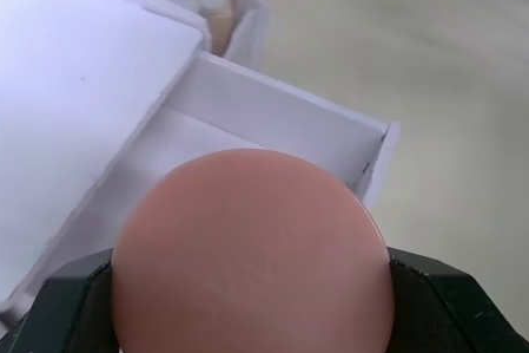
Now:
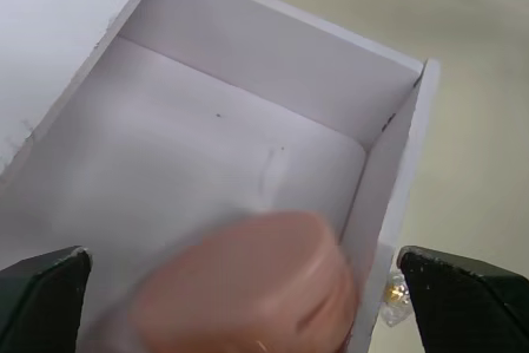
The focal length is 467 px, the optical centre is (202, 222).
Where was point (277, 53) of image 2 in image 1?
[278, 118]
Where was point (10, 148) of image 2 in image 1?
[79, 192]
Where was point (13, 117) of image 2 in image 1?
[82, 171]
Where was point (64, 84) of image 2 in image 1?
[116, 148]
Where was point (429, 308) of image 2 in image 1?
on the gripper
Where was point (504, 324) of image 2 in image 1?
on the gripper
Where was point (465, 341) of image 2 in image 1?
on the gripper
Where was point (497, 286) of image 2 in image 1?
on the gripper
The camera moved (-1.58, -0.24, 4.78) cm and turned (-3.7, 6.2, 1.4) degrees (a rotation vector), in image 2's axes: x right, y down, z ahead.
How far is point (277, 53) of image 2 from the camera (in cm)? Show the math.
Same point in image 1: (278, 118)
Lens distortion: small
Corrected for the turn = (278, 118) rotated by (3.7, -6.2, -1.4) degrees = (225, 86)
Shift in x = 225 − 277 = -52 px
Pixels from centre = 225 − 202 = 23 px
Depth = (focal length × move right − pixels from centre × move ahead) / shift = (467 × (-1.58) − 23 × 4.78) / (-52) = (-737.86 − 109.94) / (-52) = -847.8 / (-52) = 16.3 cm
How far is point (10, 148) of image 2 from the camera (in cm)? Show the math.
Same point in image 1: (79, 192)
Lens distortion: small
Corrected for the turn = (79, 192) rotated by (3.7, -6.2, -1.4) degrees = (21, 164)
Shift in y = 164 − 148 = 16 px
Pixels from centre = 164 − 222 = -58 px
Depth = (focal length × move down − pixels from centre × move ahead) / shift = (467 × (-0.24) − (-58) × 4.78) / 16 = (-112.08 − (-277.24)) / 16 = 165.16 / 16 = 10.3 cm
